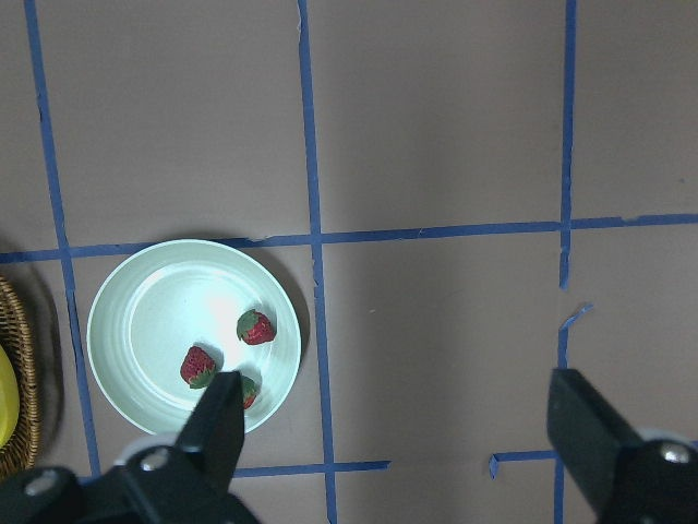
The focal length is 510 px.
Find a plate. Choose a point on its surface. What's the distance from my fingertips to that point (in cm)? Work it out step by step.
Where the fingertips would meet: at (394, 384), depth ≈ 15.9 cm
Plate: at (142, 317), depth ≈ 48.5 cm
Ahead = object depth − fingertip depth = 48.5 − 15.9 = 32.6 cm
Right of the fingertips ≈ -21.7 cm
Down from the fingertips ≈ 1.6 cm
Distance = √(ahead² + right² + down²) = √(32.6² + (-21.7)² + 1.6²) = 39.2 cm
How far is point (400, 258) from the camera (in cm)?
48.7
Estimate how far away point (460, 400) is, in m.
0.511
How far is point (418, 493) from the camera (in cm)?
52.7
